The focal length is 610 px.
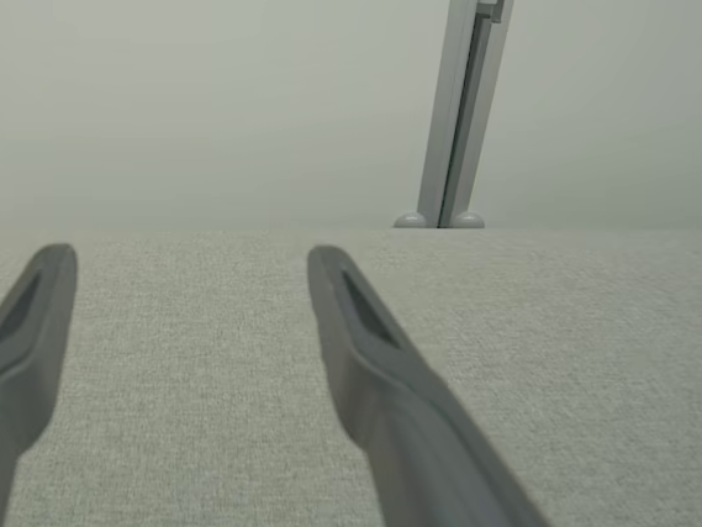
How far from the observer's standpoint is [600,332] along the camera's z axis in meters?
0.353

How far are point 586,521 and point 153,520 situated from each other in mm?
157

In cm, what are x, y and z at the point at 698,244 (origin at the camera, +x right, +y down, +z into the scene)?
(23.8, -1.4, 48.2)

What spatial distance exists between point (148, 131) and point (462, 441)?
2.144 ft

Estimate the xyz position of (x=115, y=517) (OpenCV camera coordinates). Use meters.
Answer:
(-0.086, 0.095, 0.216)

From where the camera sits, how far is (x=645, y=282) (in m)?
0.413

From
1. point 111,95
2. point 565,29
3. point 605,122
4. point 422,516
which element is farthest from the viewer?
point 605,122

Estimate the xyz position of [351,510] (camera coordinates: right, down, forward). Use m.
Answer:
(-0.001, 0.091, 0.235)

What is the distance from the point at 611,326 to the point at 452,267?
0.305 ft

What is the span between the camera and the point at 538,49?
0.697 m

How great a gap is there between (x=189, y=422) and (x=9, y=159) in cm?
53.9

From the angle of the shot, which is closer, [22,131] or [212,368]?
[212,368]

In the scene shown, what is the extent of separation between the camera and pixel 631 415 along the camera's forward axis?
0.977 ft

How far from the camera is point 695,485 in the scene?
26.8cm

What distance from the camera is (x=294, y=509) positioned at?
0.232m

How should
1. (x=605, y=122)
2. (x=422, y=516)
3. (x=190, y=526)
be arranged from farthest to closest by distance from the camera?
1. (x=605, y=122)
2. (x=190, y=526)
3. (x=422, y=516)

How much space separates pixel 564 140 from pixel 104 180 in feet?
1.768

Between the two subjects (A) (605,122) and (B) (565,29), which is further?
(A) (605,122)

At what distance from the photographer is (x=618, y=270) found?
0.427m

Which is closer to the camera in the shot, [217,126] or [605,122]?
[217,126]

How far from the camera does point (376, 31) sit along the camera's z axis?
2.135ft

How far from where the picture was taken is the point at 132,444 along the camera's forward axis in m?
0.245

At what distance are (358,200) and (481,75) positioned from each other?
0.634 feet
